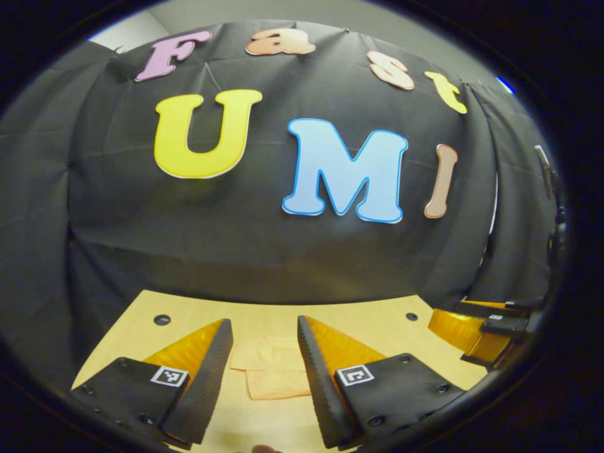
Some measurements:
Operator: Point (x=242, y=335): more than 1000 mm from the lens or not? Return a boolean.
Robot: False
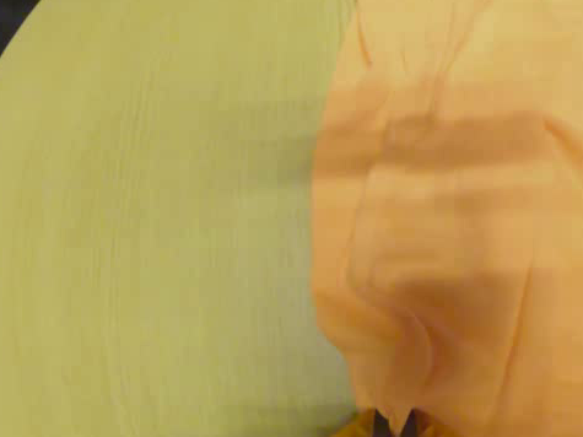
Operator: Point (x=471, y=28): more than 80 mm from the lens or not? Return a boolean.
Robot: True
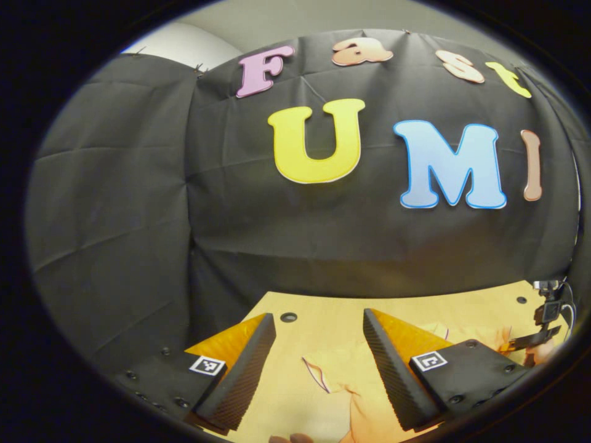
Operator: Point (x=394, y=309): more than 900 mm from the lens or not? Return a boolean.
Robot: False
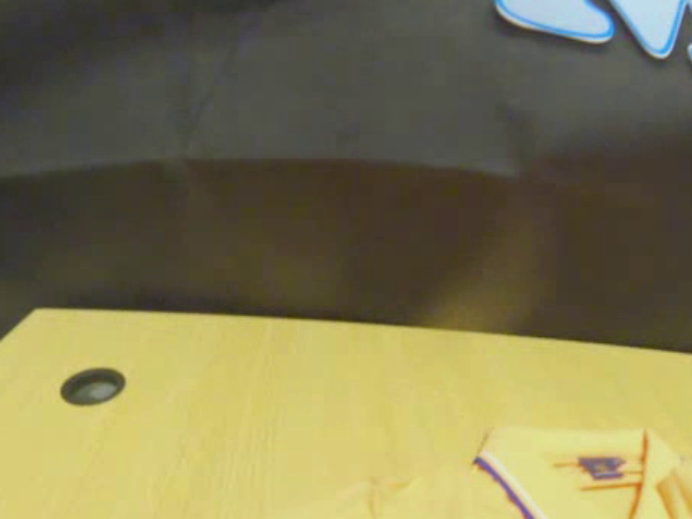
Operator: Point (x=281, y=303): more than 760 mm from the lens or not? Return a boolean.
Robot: False
